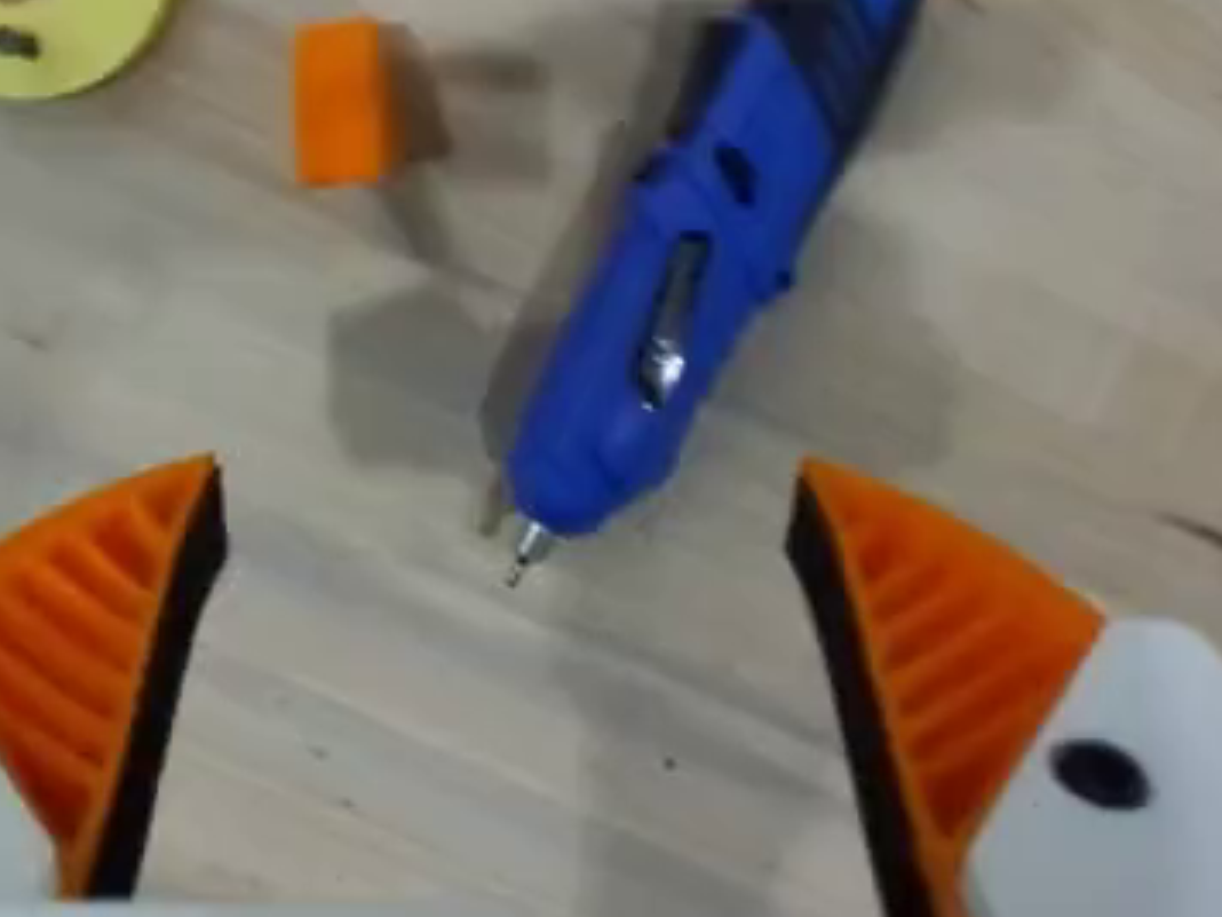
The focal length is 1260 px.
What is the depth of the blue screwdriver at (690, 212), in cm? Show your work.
Physical size: about 5.3 cm
Opposite edges: (628, 179), (794, 268)
Size in the image = sqrt((794 - 628)^2 + (268 - 179)^2) = 188 px
Depth = focal length * physical size / size in the image = 1260 * 5.3 / 188 = 35.5 cm
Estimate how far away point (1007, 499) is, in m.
0.403
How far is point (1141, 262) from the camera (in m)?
0.383
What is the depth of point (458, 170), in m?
0.377
